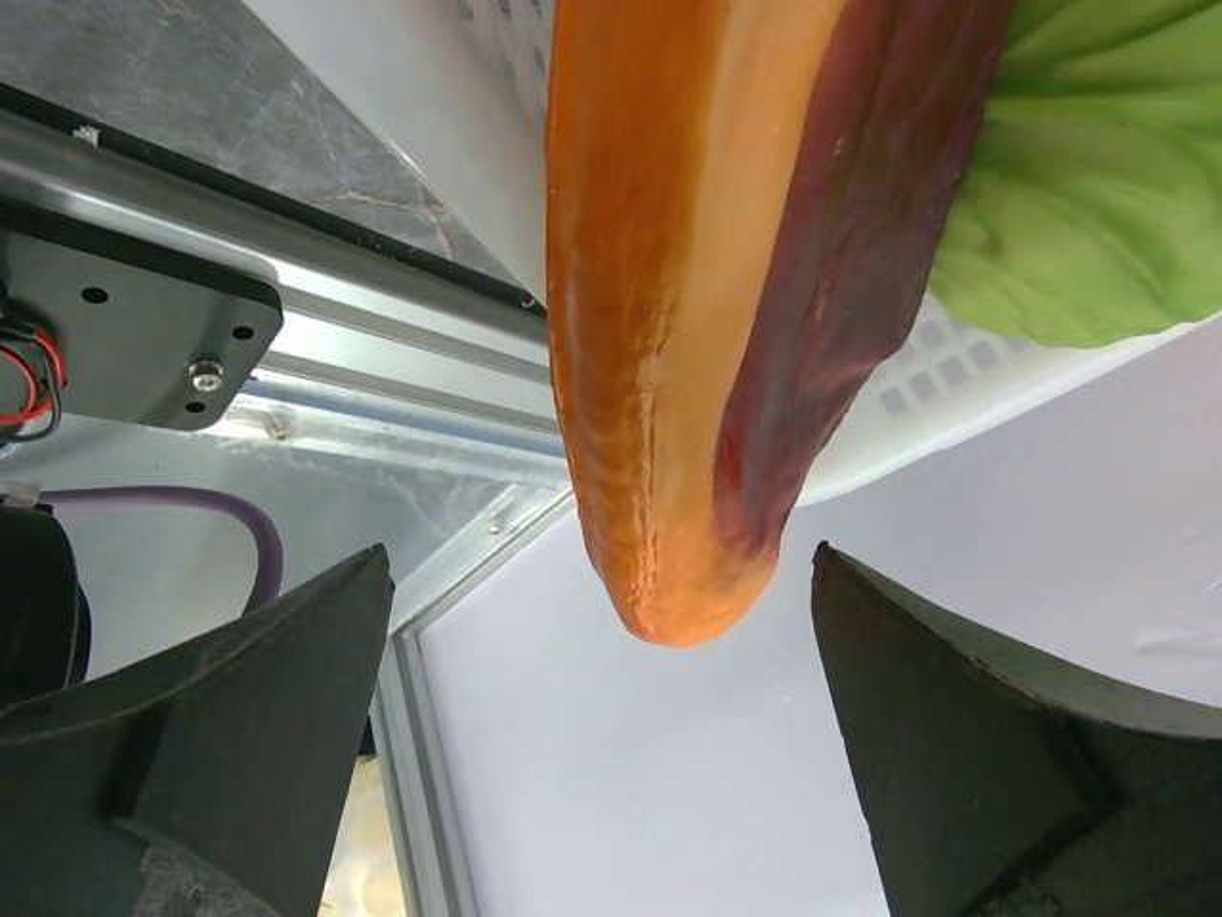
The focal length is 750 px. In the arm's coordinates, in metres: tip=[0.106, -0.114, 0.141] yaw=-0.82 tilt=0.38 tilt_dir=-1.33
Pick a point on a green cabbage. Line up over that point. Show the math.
Green cabbage: pixel (1108, 172)
Spot straight below the gripper: (597, 564)
Error right in the image ≈ 0.089 m
Error up in the image ≈ 0.062 m
Image right, in the arm's axes = (cos(yaw), sin(yaw)) = (cos(-0.82), sin(-0.82)) = (0.682, -0.731)
Image up, in the arm's axes = (-sin(yaw), cos(yaw)) = (0.731, 0.682)
Move = error right * image right + error up * image up = 0.089 * (0.682, -0.731) + 0.062 * (0.731, 0.682) = (0.106, -0.023) m
Target = tip + move = (0.106, -0.114) + (0.106, -0.023) = (0.212, -0.137) m
Length of the move = sqrt(0.106^2 + (-0.023)^2) = 0.108 m
Already lined up (within 0.02 m)? 0.108 >= 0.02, so no
